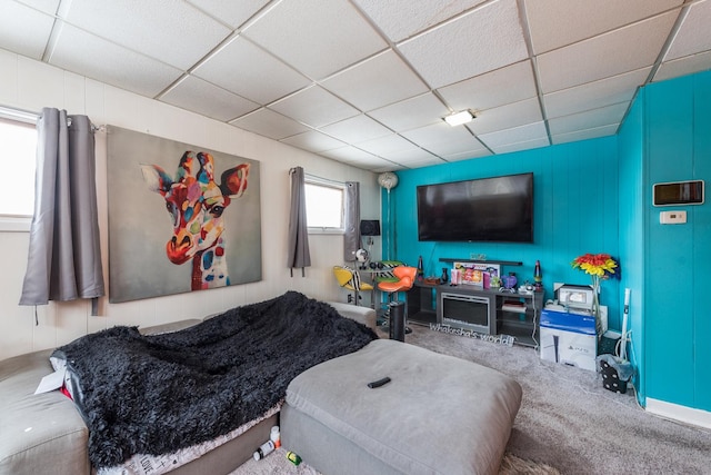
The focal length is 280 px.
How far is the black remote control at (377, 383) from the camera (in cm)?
161.5
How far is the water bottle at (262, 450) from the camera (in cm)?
160.6
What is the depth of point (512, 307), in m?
3.723
